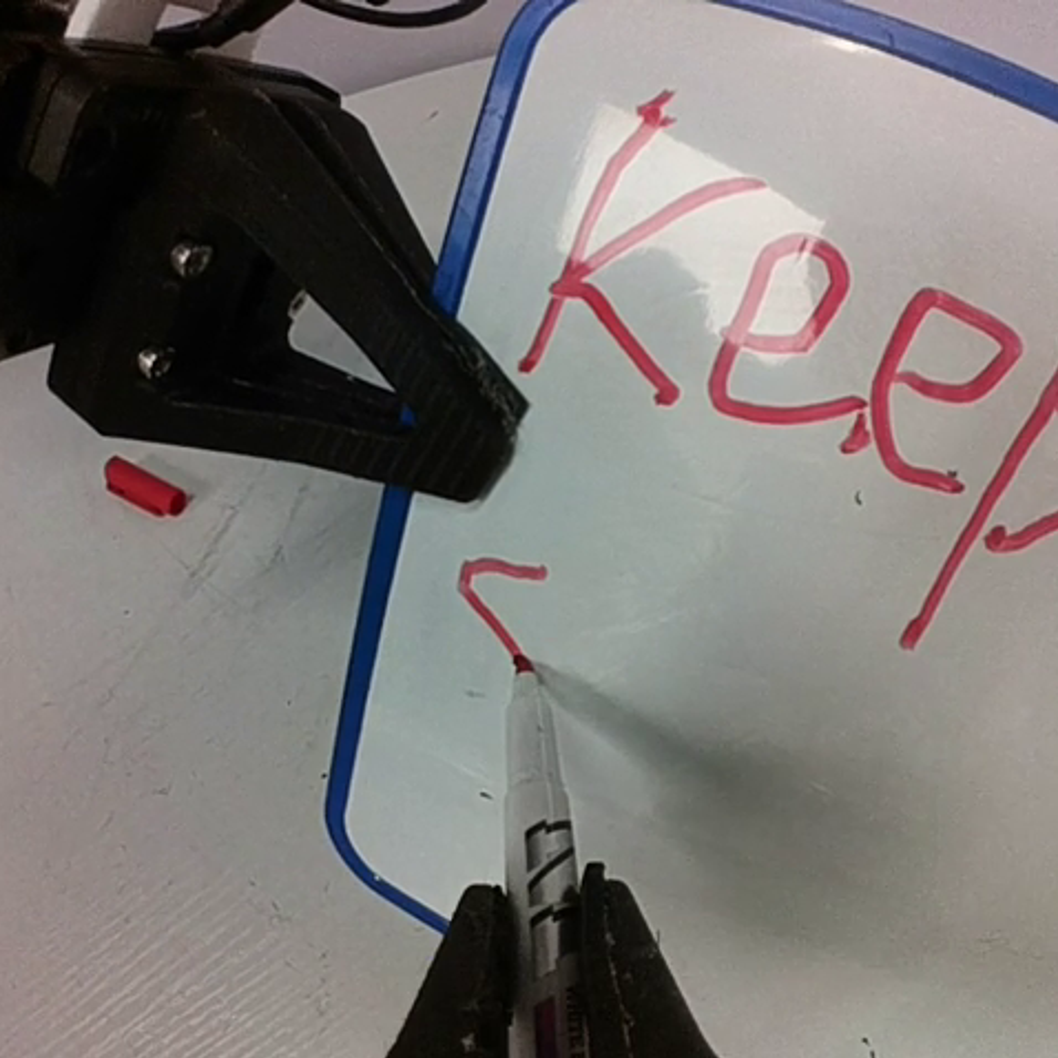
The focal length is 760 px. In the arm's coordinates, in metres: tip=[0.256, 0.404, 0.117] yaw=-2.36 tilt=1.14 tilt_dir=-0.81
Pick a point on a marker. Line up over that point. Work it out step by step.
Marker: at (541, 853)
Going straight down, the gripper lands at: (557, 918)
Error right in the picture ~ -0.002 m
Error up in the picture ~ 0.008 m
Picture right, in the arm's axes = (cos(yaw), sin(yaw)) = (cos(-2.36), sin(-2.36)) = (-0.710, -0.704)
Picture up, in the arm's axes = (-sin(yaw), cos(yaw)) = (0.704, -0.710)
Move = error right * picture right + error up * picture up = -0.002 * (-0.710, -0.704) + 0.008 * (0.704, -0.710) = (0.007, -0.004) m
New position = tip + move = (0.256, 0.404) + (0.007, -0.004) = (0.263, 0.400) m
Length of the move = sqrt(0.007**2 + (-0.004)**2) = 0.008 m
Lined up before moving (within 0.02 m)? 0.008 < 0.02, so yes
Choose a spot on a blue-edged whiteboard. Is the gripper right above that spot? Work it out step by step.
Blue-edged whiteboard: at (864, 543)
Going straight down, the gripper lands at: (557, 918)
Error right in the picture ~ 0.044 m
Error up in the picture ~ 0.048 m
Picture right, in the arm's axes = (cos(yaw), sin(yaw)) = (cos(-2.36), sin(-2.36)) = (-0.710, -0.704)
Picture up, in the arm's axes = (-sin(yaw), cos(yaw)) = (0.704, -0.710)
Move = error right * picture right + error up * picture up = 0.044 * (-0.710, -0.704) + 0.048 * (0.704, -0.710) = (0.003, -0.065) m
New position = tip + move = (0.256, 0.404) + (0.003, -0.065) = (0.259, 0.339) m
Length of the move = sqrt(0.003**2 + (-0.065)**2) = 0.065 m
Lined up (within 0.02 m)? 0.065 >= 0.02, so no
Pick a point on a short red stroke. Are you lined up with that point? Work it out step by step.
Short red stroke: at (485, 565)
Going straight down, the gripper lands at: (557, 918)
Error right in the picture ~ -0.012 m
Error up in the picture ~ 0.062 m
Picture right, in the arm's axes = (cos(yaw), sin(yaw)) = (cos(-2.36), sin(-2.36)) = (-0.710, -0.704)
Picture up, in the arm's axes = (-sin(yaw), cos(yaw)) = (0.704, -0.710)
Move = error right * picture right + error up * picture up = -0.012 * (-0.710, -0.704) + 0.062 * (0.704, -0.710) = (0.052, -0.036) m
New position = tip + move = (0.256, 0.404) + (0.052, -0.036) = (0.308, 0.368) m
Length of the move = sqrt(0.052**2 + (-0.036)**2) = 0.063 m
Lined up (within 0.02 m)? 0.063 >= 0.02, so no
